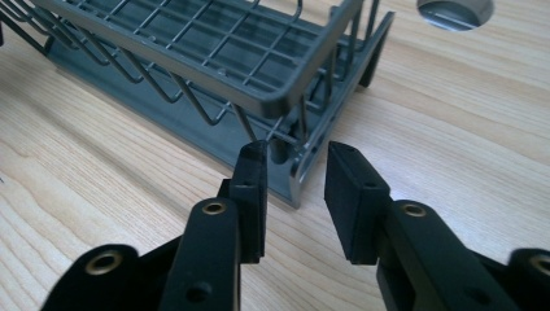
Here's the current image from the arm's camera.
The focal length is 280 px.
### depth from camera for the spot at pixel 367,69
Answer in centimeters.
16.9 cm.

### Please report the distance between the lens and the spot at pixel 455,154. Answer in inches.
6.3 in.

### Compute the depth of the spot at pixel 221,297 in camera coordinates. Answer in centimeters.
4.7 cm.

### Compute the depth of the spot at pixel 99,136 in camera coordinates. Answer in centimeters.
19.6 cm.

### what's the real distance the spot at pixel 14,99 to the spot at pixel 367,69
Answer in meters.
0.266 m.

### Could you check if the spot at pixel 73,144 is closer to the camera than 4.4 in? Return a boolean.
False

